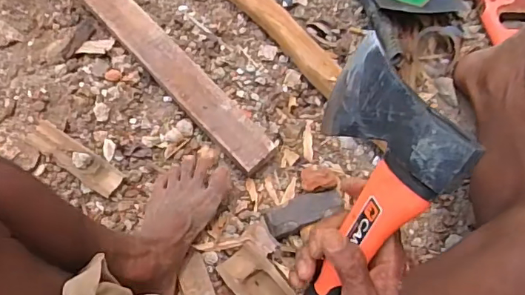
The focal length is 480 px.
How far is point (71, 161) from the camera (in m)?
0.689
